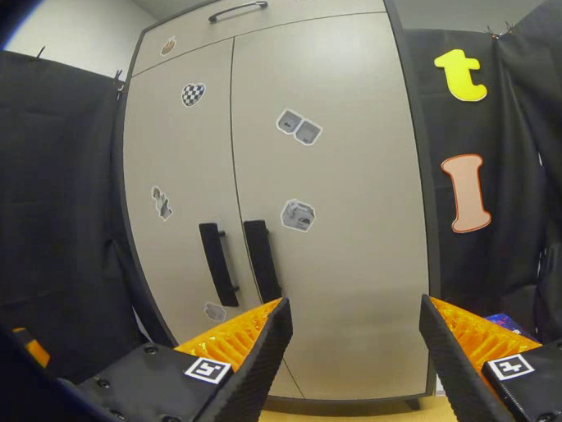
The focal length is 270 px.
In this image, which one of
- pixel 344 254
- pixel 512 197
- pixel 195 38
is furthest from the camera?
pixel 512 197

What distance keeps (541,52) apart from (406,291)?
973 mm

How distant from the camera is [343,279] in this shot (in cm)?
34.5

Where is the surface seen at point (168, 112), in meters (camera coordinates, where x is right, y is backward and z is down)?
(-0.208, -0.402, -0.183)

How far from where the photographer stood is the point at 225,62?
360mm

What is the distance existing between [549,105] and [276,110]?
88.0 centimetres

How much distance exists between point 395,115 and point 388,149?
5.2 centimetres

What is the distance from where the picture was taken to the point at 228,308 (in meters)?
0.415

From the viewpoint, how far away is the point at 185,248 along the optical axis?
42.0 cm

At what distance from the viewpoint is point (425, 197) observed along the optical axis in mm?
291

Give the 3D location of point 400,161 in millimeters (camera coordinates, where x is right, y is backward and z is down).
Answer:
(147, -296, -70)

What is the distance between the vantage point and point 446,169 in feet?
2.494

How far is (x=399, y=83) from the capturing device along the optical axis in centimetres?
28.1

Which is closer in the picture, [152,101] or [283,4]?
[283,4]

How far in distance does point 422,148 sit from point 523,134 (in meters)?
0.796

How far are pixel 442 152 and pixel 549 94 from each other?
47.7cm

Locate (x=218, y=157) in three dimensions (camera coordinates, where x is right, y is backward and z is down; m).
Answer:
(-0.095, -0.377, -0.086)

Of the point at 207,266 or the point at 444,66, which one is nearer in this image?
the point at 207,266

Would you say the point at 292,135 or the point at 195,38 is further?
the point at 195,38

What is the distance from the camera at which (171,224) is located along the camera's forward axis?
422mm

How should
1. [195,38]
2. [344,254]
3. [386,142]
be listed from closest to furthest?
[386,142] → [344,254] → [195,38]

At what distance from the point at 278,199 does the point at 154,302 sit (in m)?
0.383

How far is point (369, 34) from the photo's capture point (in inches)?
11.11
